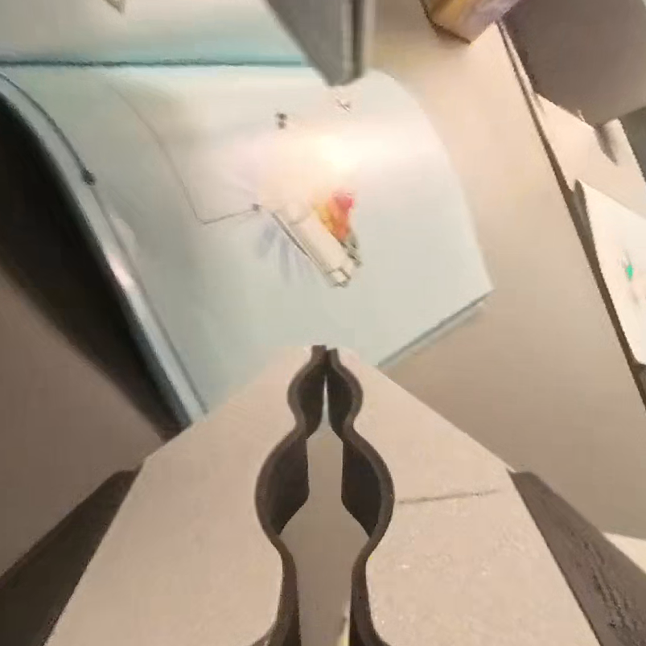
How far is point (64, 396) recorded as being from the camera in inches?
5.92

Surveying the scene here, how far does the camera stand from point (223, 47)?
0.236 m

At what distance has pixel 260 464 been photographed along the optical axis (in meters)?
0.096

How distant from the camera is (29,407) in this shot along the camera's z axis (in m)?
0.144

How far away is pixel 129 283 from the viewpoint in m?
0.162

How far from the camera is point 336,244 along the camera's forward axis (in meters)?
0.223

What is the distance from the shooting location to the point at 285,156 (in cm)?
22.0

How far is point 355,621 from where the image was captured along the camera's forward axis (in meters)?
0.070

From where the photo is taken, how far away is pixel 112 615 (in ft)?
0.232
